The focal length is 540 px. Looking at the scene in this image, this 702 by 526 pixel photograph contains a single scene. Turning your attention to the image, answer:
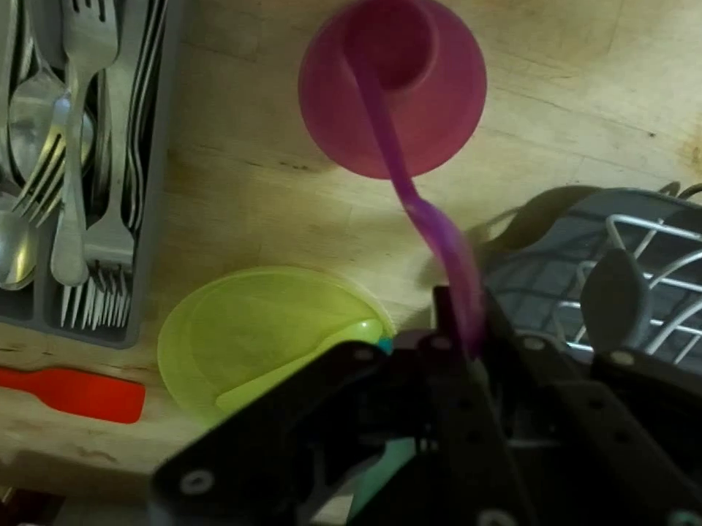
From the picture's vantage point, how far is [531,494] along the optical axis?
84 mm

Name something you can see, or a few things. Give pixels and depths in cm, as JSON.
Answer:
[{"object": "pink-purple spoon-like utensil", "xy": [435, 226], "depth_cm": 15.5}]

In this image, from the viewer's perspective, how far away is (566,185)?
33.2 centimetres

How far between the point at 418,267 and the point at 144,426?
0.29 meters

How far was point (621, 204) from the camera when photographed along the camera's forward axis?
0.984ft

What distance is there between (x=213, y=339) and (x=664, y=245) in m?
0.31

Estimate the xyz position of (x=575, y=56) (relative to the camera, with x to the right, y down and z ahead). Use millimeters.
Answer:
(121, -111, 288)

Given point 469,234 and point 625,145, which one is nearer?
point 625,145

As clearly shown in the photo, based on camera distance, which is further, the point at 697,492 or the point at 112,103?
the point at 112,103

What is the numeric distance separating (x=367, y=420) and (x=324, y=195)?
9.23 inches

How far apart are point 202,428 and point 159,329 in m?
0.12

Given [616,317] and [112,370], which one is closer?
[616,317]

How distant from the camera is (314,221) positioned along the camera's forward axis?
1.155 feet

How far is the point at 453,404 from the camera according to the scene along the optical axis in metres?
0.10

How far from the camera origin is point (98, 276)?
0.33 metres

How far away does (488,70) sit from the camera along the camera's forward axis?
0.29 metres

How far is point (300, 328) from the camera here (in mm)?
403

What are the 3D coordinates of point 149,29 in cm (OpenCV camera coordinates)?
(-9.6, -11.2, 25.9)
